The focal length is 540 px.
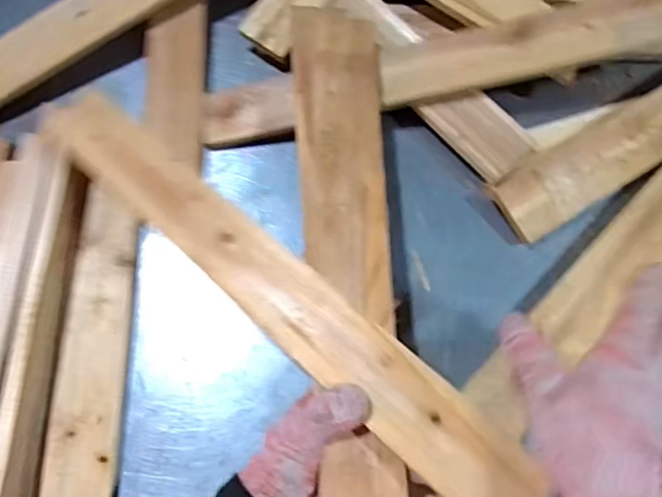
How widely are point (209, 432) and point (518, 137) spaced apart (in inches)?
15.89

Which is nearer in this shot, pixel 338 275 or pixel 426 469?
pixel 426 469

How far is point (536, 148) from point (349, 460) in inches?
13.90

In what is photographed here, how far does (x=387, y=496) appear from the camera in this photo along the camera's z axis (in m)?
0.378

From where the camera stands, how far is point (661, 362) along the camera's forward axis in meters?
0.346

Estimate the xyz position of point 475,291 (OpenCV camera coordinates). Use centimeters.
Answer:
(13.8, 4.0, 52.8)

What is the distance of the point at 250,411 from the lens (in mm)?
501

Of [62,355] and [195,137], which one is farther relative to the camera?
[195,137]

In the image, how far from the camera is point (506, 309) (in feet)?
1.709

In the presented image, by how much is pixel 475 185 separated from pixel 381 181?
0.139m

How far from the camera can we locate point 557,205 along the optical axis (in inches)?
20.77

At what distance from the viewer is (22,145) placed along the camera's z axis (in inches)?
19.98

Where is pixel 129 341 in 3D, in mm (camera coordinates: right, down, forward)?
(-191, 87, 514)

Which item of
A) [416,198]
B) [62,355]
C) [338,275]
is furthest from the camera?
[416,198]

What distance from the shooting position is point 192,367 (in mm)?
509

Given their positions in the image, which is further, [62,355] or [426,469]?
[62,355]

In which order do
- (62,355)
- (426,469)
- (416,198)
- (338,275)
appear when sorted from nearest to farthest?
(426,469) → (338,275) → (62,355) → (416,198)

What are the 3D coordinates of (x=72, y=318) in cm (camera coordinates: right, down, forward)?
(-24.5, 6.6, 51.2)

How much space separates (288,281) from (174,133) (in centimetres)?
24.3

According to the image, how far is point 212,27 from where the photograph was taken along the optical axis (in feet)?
2.004

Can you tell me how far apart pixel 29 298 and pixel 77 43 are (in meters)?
0.277

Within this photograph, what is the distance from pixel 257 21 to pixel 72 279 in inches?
12.70

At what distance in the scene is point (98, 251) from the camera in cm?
52.1
